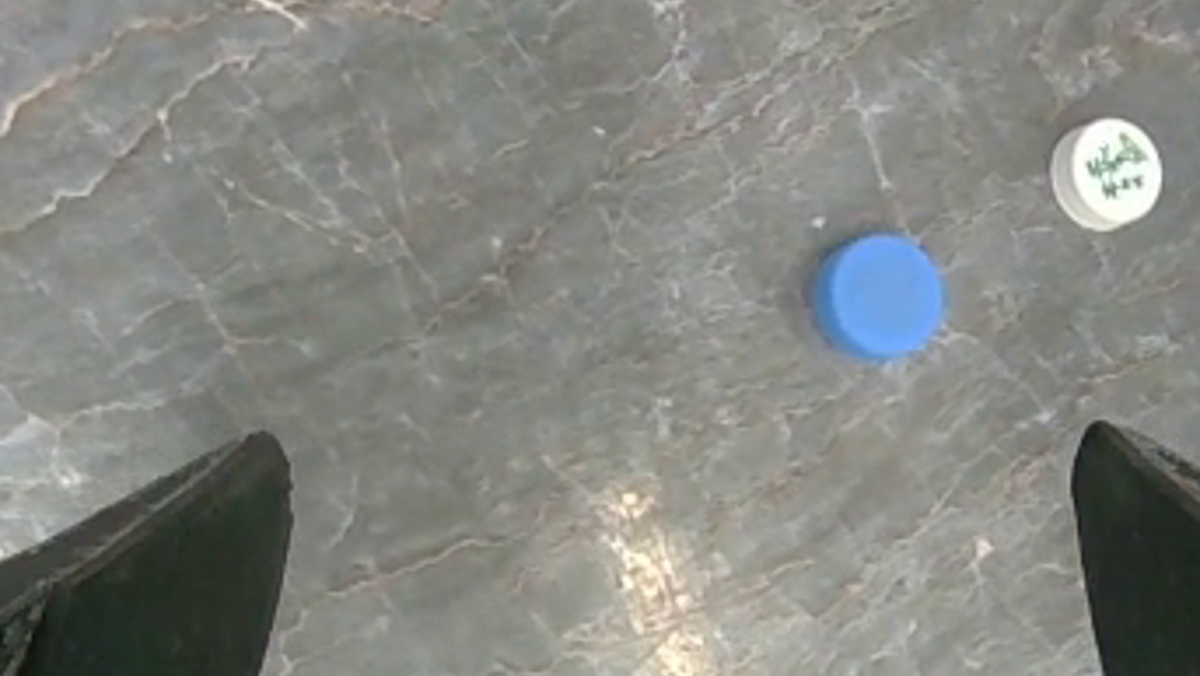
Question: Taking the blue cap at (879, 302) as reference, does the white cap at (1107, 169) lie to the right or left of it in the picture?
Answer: right

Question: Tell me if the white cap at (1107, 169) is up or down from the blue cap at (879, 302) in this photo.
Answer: up

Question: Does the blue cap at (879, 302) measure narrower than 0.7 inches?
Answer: nope

